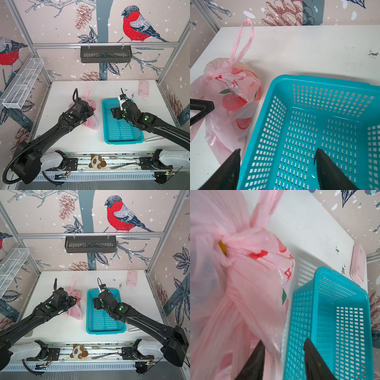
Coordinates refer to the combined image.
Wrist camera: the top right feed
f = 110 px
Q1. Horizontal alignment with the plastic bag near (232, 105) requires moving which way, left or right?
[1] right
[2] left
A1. 2

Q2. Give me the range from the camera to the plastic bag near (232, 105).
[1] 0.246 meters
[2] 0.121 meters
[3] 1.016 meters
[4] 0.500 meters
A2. 1

